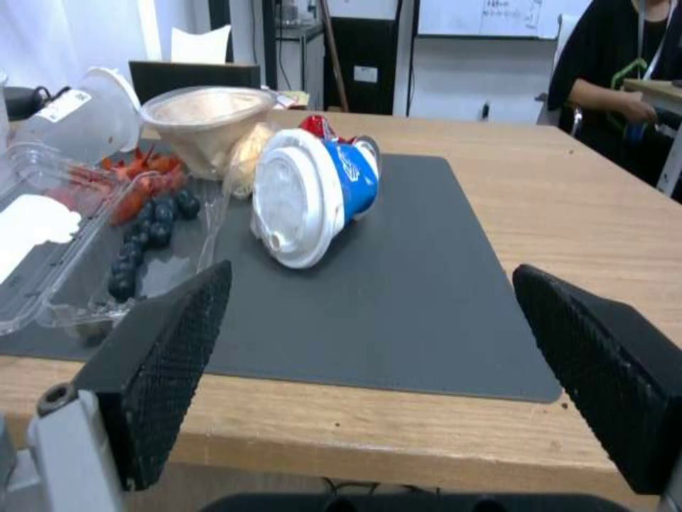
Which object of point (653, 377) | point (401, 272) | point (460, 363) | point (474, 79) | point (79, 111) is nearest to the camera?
point (653, 377)

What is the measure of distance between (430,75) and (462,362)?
9.031 feet

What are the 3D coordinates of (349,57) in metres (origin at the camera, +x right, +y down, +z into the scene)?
(0.048, -1.131, 2.609)

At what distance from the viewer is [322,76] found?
2.639 metres

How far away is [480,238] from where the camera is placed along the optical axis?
0.362m

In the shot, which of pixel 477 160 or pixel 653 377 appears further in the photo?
pixel 477 160

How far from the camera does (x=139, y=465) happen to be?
6.9cm

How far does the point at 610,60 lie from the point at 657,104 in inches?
15.57

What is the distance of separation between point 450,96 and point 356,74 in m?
0.764

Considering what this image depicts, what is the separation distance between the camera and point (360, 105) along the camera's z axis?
9.014 feet

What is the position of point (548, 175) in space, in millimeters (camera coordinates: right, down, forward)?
(310, -91, 513)

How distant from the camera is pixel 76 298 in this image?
241 mm

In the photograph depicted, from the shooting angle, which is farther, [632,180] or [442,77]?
[442,77]

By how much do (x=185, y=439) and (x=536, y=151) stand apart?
25.15 inches

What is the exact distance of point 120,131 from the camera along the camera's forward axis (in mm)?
467

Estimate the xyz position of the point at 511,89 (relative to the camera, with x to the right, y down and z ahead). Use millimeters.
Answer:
(1329, -987, 2694)

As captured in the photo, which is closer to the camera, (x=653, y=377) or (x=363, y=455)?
(x=653, y=377)

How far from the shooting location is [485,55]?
2602 mm

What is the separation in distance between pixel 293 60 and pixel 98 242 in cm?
159.3

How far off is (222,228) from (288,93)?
1.058m

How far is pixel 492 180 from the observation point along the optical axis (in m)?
0.493

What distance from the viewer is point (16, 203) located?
298 mm

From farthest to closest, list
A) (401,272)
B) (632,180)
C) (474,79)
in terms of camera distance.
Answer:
(474,79), (632,180), (401,272)
